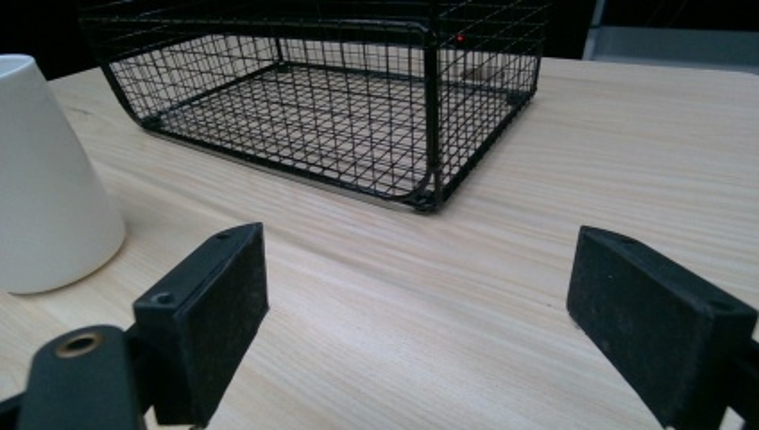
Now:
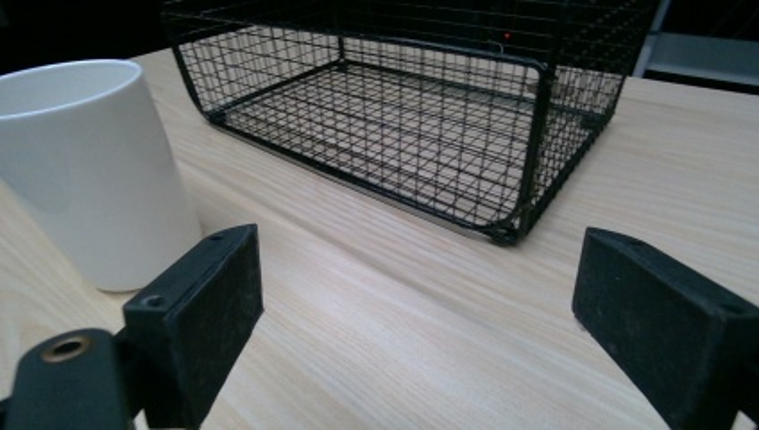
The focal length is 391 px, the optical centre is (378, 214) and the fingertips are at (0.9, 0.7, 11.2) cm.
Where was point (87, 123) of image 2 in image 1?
out of view
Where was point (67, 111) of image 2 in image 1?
out of view
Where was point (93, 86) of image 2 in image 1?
out of view
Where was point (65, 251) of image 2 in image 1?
out of view
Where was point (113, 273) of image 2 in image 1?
[30, 277]
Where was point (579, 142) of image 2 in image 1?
[501, 116]
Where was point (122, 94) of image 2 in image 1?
[7, 82]
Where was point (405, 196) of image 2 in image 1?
[330, 177]
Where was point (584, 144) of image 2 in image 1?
[506, 117]
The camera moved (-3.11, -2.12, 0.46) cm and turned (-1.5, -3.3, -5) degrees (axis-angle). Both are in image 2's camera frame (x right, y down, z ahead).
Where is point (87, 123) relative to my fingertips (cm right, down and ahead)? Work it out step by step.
In image 1: out of view, so can't triangulate
Depth ≈ 15.4 cm
Right of the camera ≈ -11.6 cm
Down from the camera ≈ -3.7 cm
Offset = (right, down, depth) - fingertips = (-11.6, -3.7, 15.4) - (0.9, 0.7, 11.2) = (-12.5, -4.4, 4.2) cm
Between the fingers? no
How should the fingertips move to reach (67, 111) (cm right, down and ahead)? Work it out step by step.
In image 1: out of view, so can't triangulate
Depth ≈ 14.8 cm
Right of the camera ≈ -12.0 cm
Down from the camera ≈ -3.9 cm
Offset = (right, down, depth) - fingertips = (-12.0, -3.9, 14.8) - (0.9, 0.7, 11.2) = (-12.9, -4.6, 3.6) cm
Between the fingers? no
